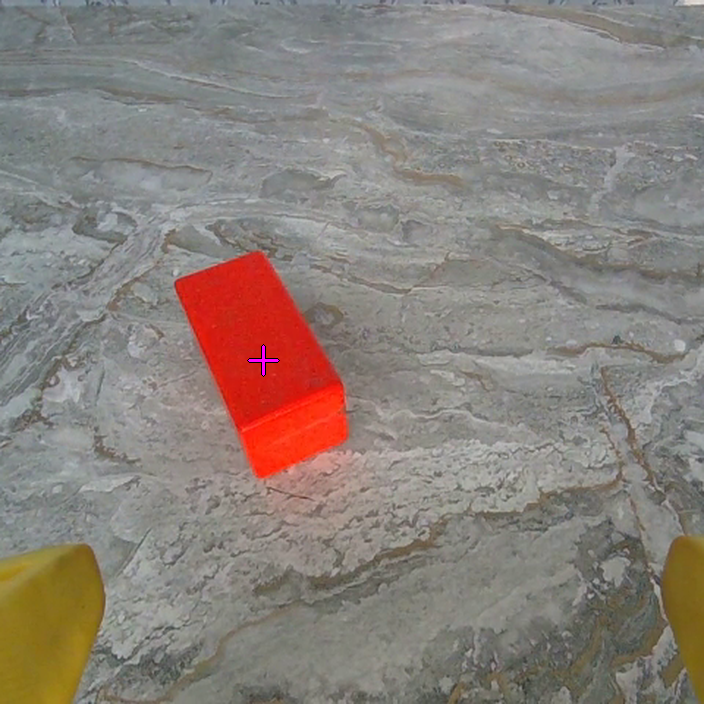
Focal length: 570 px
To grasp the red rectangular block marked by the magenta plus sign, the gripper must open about 3.0cm.
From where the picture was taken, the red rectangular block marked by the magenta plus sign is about 15.6cm away.
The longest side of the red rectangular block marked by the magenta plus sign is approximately 6.5cm.
